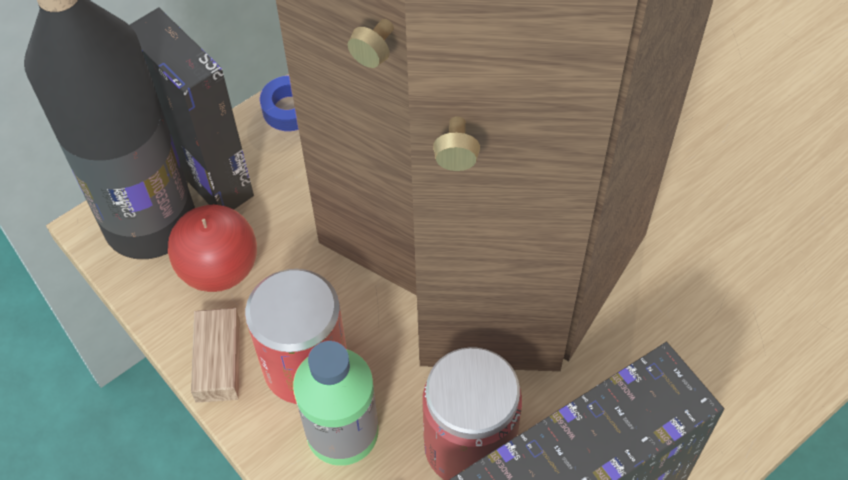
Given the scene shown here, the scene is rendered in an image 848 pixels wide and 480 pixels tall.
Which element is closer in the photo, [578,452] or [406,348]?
[578,452]

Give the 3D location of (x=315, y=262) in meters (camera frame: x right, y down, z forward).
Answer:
(-0.099, 0.021, 1.033)

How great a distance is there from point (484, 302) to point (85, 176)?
0.348 meters

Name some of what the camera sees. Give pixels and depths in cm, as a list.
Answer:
- bottle [337,404]: 84.3 cm
- box [195,111]: 92.8 cm

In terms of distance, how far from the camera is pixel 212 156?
0.985 m

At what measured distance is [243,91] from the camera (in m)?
1.653

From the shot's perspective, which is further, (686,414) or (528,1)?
(686,414)

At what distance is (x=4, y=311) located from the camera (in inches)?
79.50

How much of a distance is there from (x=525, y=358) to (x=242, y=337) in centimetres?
25.0

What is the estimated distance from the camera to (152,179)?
95.1 centimetres

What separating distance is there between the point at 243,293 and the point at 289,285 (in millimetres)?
136

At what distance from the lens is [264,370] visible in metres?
0.928

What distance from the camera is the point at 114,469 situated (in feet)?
6.100

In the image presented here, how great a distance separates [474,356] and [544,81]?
0.903ft

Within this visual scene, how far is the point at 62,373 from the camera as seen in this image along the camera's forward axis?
6.407 feet

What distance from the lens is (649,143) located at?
2.698 ft

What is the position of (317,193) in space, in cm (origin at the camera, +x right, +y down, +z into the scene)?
(-9.1, -4.0, 96.3)

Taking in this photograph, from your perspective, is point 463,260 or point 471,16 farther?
point 463,260
